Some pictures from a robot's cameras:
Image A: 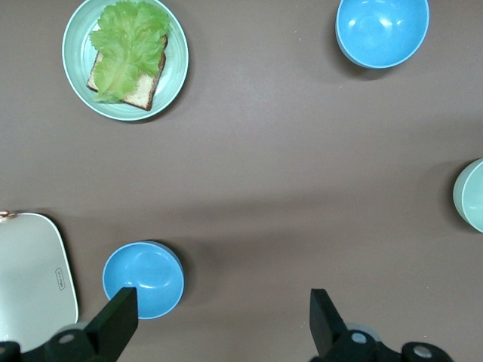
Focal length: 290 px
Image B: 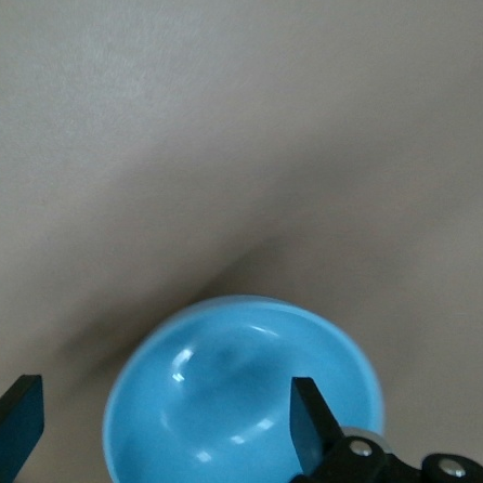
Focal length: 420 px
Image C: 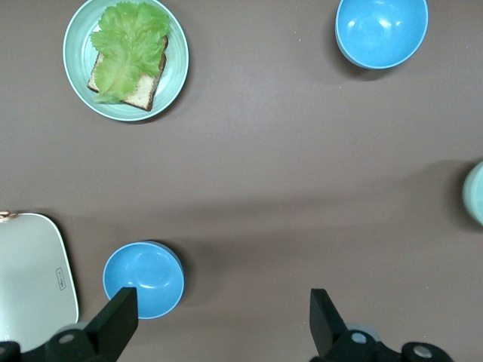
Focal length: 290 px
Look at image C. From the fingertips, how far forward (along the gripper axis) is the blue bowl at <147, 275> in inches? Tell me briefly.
13.9 inches or so.
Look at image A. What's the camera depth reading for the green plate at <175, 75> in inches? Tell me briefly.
Around 18.8 inches.
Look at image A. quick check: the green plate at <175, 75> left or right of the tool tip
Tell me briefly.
Left, that's it.
